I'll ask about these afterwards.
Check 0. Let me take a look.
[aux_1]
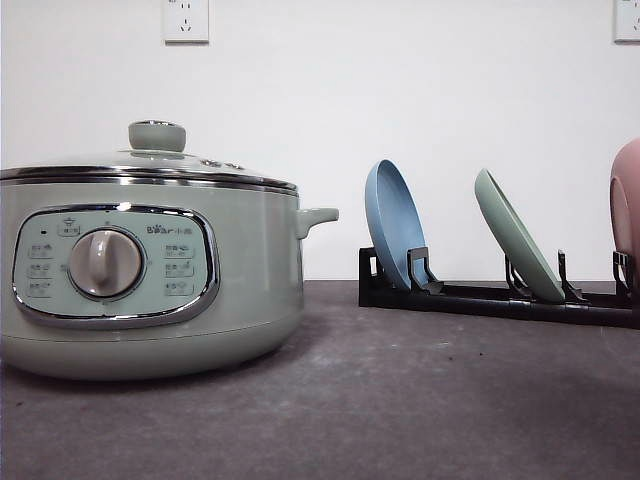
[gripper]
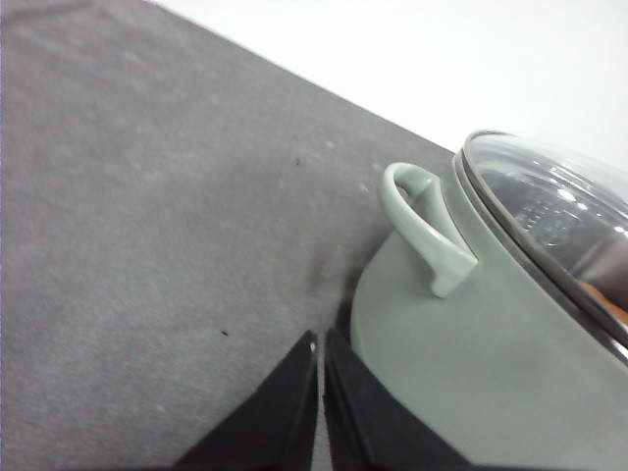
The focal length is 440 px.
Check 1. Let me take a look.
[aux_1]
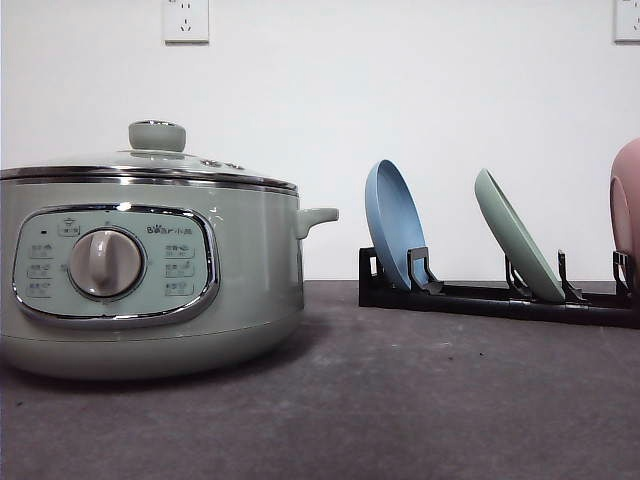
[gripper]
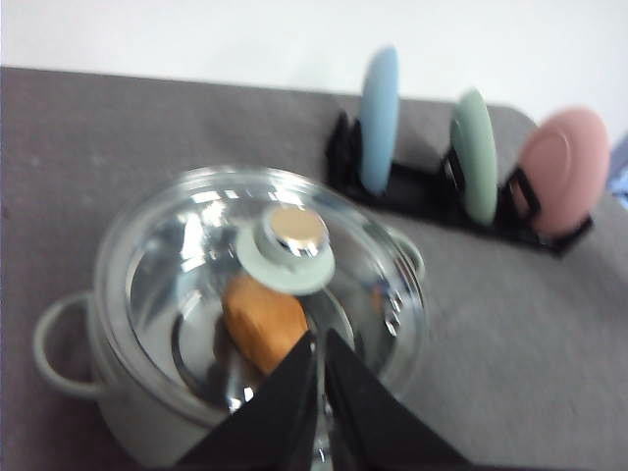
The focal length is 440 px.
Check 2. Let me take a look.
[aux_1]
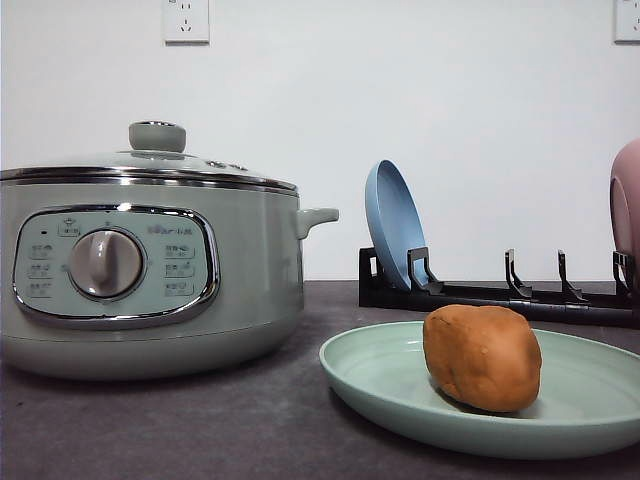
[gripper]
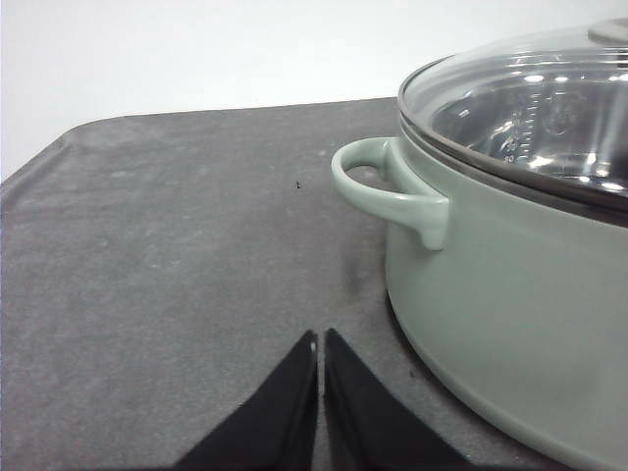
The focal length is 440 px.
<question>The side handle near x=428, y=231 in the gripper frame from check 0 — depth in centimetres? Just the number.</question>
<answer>18.8</answer>
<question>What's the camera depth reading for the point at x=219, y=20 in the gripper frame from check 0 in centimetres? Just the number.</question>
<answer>67.9</answer>
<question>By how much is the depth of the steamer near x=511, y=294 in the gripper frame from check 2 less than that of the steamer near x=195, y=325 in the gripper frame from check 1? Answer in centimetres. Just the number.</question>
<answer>23.1</answer>
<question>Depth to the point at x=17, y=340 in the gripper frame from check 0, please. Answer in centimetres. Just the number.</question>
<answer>20.7</answer>
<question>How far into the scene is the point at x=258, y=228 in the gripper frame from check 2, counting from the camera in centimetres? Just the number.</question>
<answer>41.1</answer>
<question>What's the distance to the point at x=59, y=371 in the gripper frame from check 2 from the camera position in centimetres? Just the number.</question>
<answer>28.1</answer>
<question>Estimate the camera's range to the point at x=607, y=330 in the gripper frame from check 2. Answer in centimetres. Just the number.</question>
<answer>14.6</answer>
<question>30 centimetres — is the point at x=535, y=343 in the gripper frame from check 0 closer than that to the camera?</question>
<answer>Yes.</answer>
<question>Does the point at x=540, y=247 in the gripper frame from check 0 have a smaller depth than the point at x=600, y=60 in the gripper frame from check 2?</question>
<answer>Yes.</answer>
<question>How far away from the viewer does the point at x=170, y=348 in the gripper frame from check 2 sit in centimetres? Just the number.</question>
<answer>29.2</answer>
